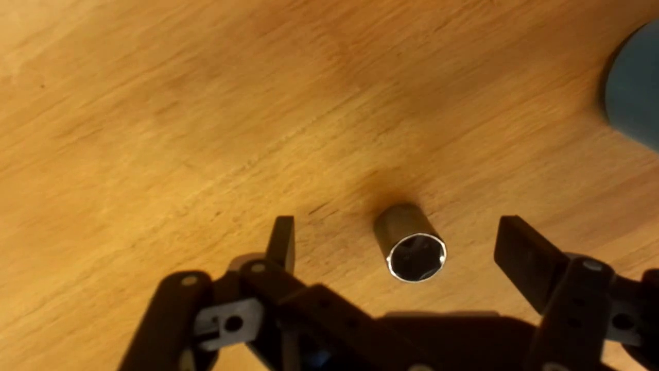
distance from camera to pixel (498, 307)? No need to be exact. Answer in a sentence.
The estimated depth of pixel (498, 307) from the camera is 213 mm.

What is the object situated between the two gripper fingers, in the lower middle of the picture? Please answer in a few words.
A hollow metal cylinder, resembling a socket.

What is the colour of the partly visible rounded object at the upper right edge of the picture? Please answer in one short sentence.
The object is blue-grey.

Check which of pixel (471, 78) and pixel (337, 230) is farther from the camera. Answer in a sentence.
Of pixel (471, 78) and pixel (337, 230), the one sitting further away is pixel (337, 230).

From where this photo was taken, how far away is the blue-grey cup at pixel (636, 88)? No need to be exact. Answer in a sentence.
The blue-grey cup at pixel (636, 88) sits 145 mm from the camera.

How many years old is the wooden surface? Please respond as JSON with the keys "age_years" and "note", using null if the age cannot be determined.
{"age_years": null, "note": "The age of the wooden surface cannot be determined from the photo."}

